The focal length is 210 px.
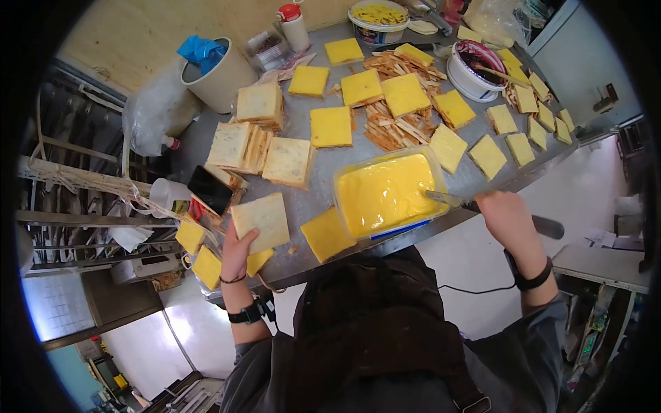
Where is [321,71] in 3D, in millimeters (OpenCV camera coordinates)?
(-44, -426, 534)

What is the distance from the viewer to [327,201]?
0.561 meters

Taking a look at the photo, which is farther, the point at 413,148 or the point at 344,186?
the point at 344,186

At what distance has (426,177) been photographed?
48.3cm

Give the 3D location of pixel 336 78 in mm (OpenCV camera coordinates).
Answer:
(1, -416, 561)

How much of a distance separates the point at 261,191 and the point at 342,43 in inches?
21.52

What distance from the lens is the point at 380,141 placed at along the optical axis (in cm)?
53.4

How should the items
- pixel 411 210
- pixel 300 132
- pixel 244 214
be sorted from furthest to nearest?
pixel 300 132 → pixel 411 210 → pixel 244 214

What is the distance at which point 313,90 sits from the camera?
1.777 ft

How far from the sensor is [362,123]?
54.2 cm

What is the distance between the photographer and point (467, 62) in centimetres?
47.5

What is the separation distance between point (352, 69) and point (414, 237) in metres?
0.540

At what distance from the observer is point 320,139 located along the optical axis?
1.733 feet

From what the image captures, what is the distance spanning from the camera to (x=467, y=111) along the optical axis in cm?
48.8

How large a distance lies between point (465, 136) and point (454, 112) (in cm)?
8.1

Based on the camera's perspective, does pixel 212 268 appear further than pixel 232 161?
Yes

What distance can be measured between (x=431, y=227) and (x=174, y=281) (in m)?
1.753

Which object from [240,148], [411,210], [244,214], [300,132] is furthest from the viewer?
[300,132]

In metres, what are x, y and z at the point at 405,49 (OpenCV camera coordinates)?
(0.217, -0.509, 0.486)

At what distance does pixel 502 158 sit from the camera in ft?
1.553

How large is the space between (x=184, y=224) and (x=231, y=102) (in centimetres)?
39.8

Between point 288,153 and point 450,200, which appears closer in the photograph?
point 450,200

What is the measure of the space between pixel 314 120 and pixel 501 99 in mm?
670
